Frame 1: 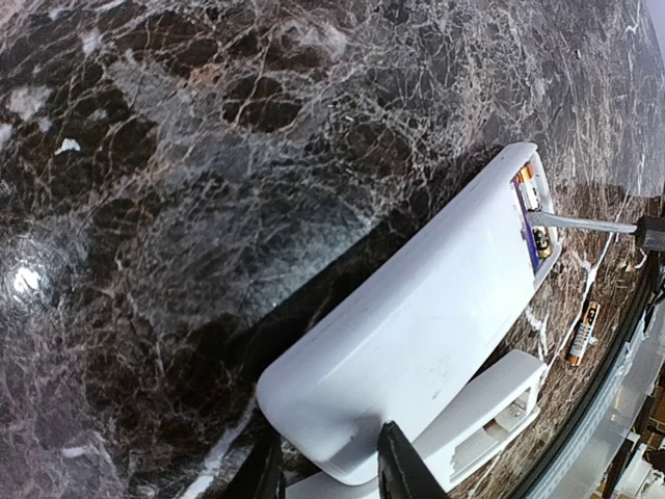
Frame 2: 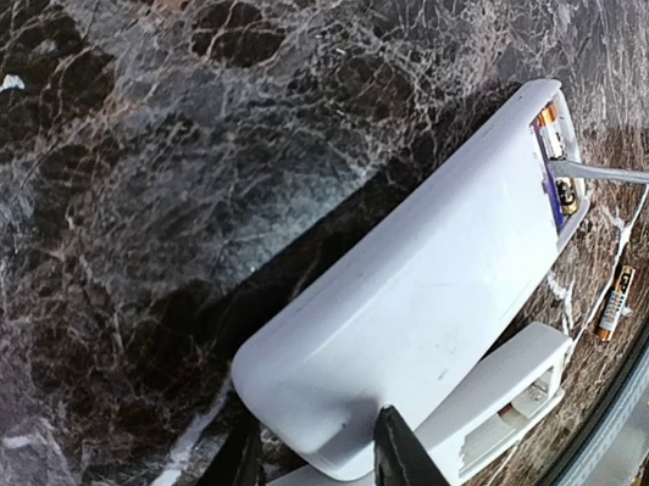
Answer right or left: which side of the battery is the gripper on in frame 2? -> left
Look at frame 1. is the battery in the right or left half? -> right
